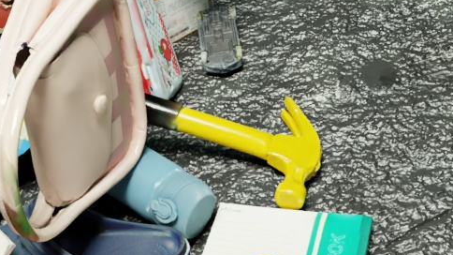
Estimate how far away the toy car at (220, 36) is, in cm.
100.8
